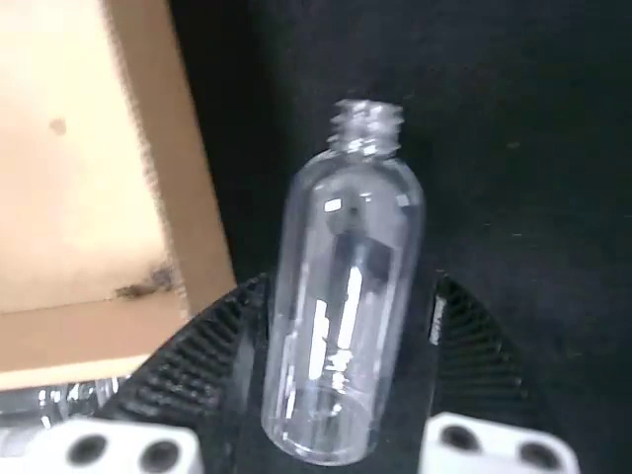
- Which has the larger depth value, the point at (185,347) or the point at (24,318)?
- the point at (24,318)
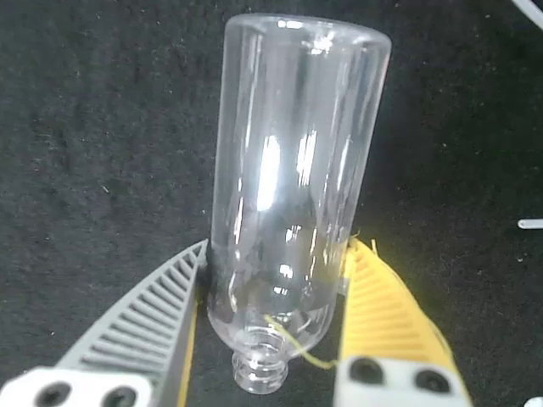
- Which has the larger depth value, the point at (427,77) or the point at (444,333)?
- the point at (444,333)
